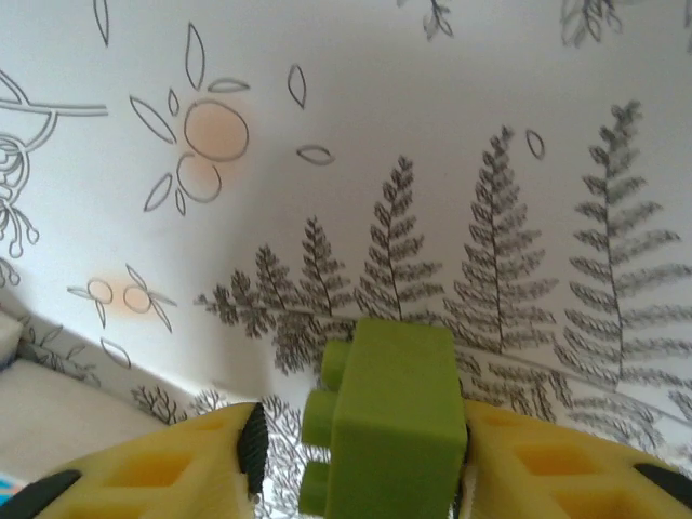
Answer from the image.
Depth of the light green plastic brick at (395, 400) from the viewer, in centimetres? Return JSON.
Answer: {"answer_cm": 6.5}
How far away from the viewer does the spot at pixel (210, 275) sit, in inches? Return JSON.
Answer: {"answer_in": 3.6}
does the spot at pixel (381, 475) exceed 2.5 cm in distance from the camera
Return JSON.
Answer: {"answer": true}
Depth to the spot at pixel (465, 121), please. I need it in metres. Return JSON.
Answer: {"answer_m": 0.073}
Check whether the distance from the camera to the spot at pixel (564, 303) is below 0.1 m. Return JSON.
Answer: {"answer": true}
